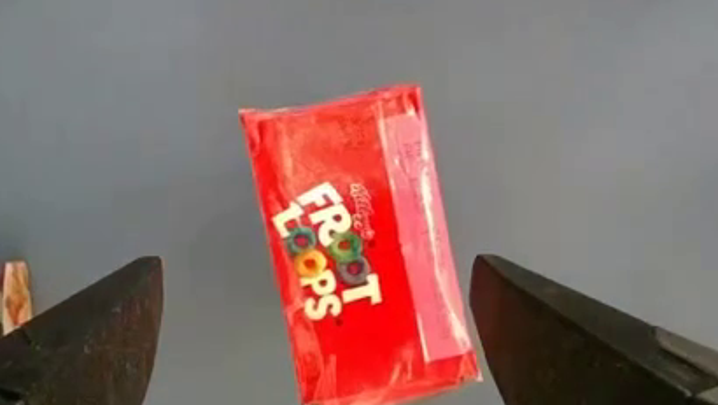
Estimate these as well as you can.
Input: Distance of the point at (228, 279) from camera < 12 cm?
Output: No
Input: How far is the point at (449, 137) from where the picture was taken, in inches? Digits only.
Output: 10.2
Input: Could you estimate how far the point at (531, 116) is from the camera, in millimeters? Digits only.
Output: 263
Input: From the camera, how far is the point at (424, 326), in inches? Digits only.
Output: 5.0
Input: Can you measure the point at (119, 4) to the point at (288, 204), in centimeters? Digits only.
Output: 17.5
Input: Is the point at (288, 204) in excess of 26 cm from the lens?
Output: No
